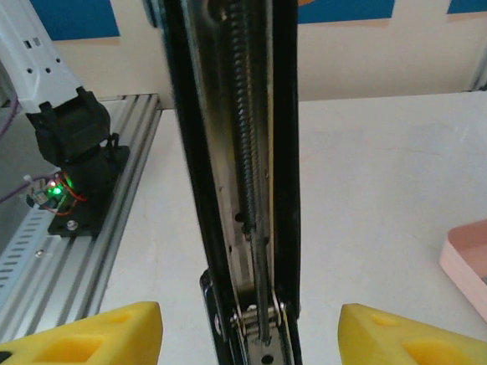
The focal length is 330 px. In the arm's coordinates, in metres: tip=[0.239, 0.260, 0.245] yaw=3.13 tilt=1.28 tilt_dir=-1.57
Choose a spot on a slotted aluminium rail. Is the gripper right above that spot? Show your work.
Slotted aluminium rail: pixel (30, 268)
Where the gripper would land: (250, 318)
Gap right in the picture ≈ -0.277 m
Gap up in the picture ≈ 0.188 m
Picture right, in the arm's axes = (cos(yaw), sin(yaw)) = (cos(3.13), sin(3.13)) = (-1.000, 0.012)
Picture up, in the arm's axes = (-sin(yaw), cos(yaw)) = (-0.012, -1.000)
Move = gap right × picture right + gap up × picture up = -0.277 × (-1.000, 0.012) + 0.188 × (-0.012, -1.000) = (0.275, -0.191) m
Target = tip + move = (0.239, 0.260) + (0.275, -0.191) = (0.514, 0.069) m
Length of the move = √(0.275² + (-0.191)²) = 0.335 m
Lined up (within 0.02 m)? 0.335 ≥ 0.02, so no
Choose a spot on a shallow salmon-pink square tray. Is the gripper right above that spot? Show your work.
Shallow salmon-pink square tray: pixel (460, 259)
Where the gripper would land: (250, 318)
Gap right in the picture ≈ 0.209 m
Gap up in the picture ≈ 0.156 m
Picture right, in the arm's axes = (cos(yaw), sin(yaw)) = (cos(3.13), sin(3.13)) = (-1.000, 0.012)
Picture up, in the arm's axes = (-sin(yaw), cos(yaw)) = (-0.012, -1.000)
Move = gap right × picture right + gap up × picture up = 0.209 × (-1.000, 0.012) + 0.156 × (-0.012, -1.000) = (-0.211, -0.153) m
Target = tip + move = (0.239, 0.260) + (-0.211, -0.153) = (0.028, 0.107) m
Length of the move = √((-0.211)² + (-0.153)²) = 0.261 m
Lined up (within 0.02 m)? 0.261 ≥ 0.02, so no
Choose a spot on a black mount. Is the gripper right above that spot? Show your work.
Black mount: pixel (75, 160)
Where the gripper would land: (250, 318)
Gap right in the picture ≈ -0.237 m
Gap up in the picture ≈ 0.307 m
Picture right, in the arm's axes = (cos(yaw), sin(yaw)) = (cos(3.13), sin(3.13)) = (-1.000, 0.012)
Picture up, in the arm's axes = (-sin(yaw), cos(yaw)) = (-0.012, -1.000)
Move = gap right × picture right + gap up × picture up = -0.237 × (-1.000, 0.012) + 0.307 × (-0.012, -1.000) = (0.233, -0.310) m
Target = tip + move = (0.239, 0.260) + (0.233, -0.310) = (0.472, -0.050) m
Length of the move = √(0.233² + (-0.310)²) = 0.388 m
Lined up (within 0.02 m)? 0.388 ≥ 0.02, so no
